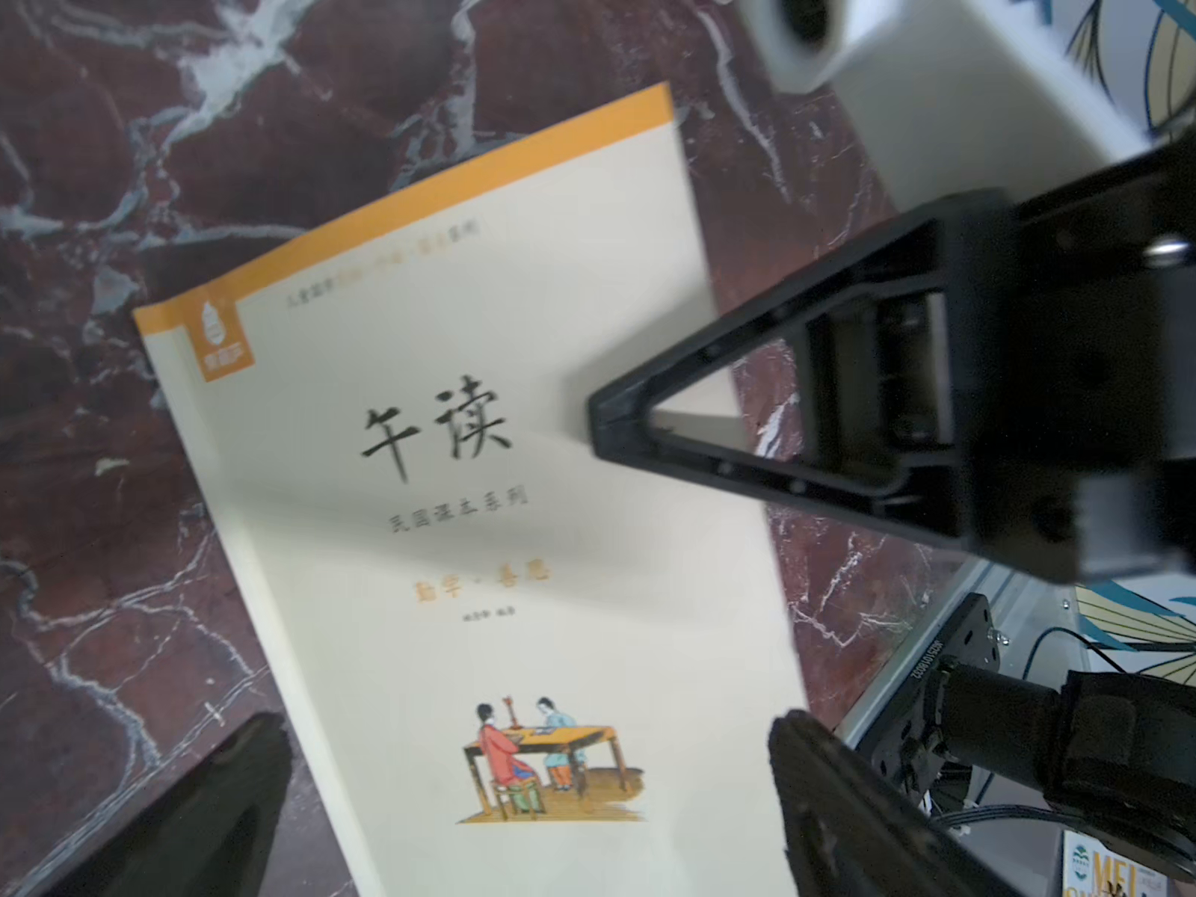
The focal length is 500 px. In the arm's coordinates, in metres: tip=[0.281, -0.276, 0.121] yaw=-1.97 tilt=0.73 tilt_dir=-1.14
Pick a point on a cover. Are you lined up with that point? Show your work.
Cover: pixel (472, 543)
Going straight down, the gripper lands at: (414, 632)
Gap right in the image ≈ 0.011 m
Gap up in the image ≈ 0.026 m
Image right, in the arm's axes = (cos(yaw), sin(yaw)) = (cos(-1.97), sin(-1.97)) = (-0.389, -0.921)
Image up, in the arm's axes = (-sin(yaw), cos(yaw)) = (0.921, -0.389)
Move = gap right * image right + gap up * image up = 0.011 * (-0.389, -0.921) + 0.026 * (0.921, -0.389) = (0.020, -0.020) m
Target = tip + move = (0.281, -0.276) + (0.020, -0.020) = (0.301, -0.296) m
Distance to move = sqrt(0.020^2 + (-0.020)^2) = 0.028 m
Lined up (within 0.02 m)? 0.028 >= 0.02, so no
